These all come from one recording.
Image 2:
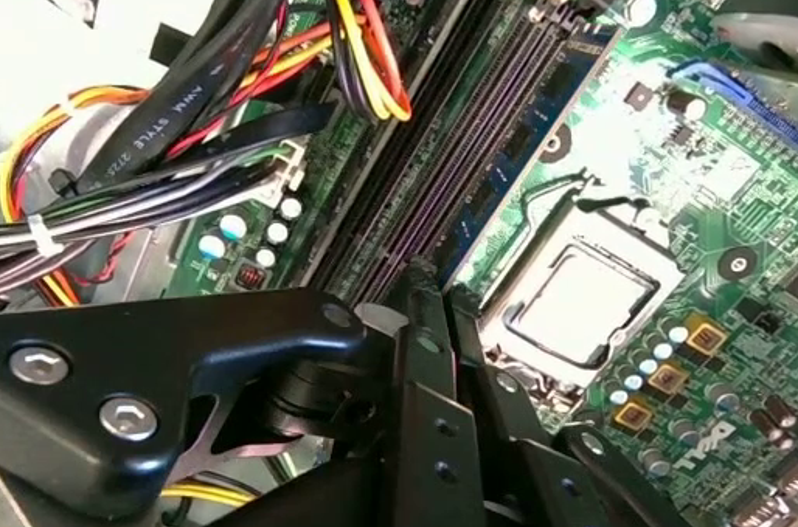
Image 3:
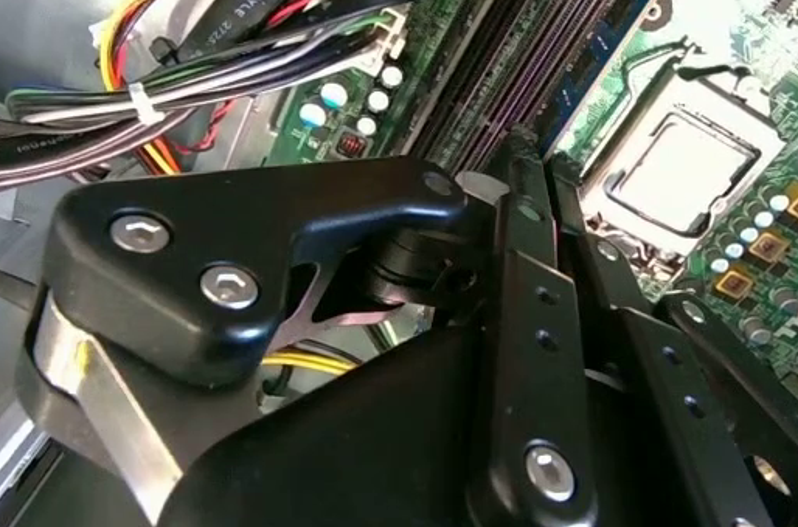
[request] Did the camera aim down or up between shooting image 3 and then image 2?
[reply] up
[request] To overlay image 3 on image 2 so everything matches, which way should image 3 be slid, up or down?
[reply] down
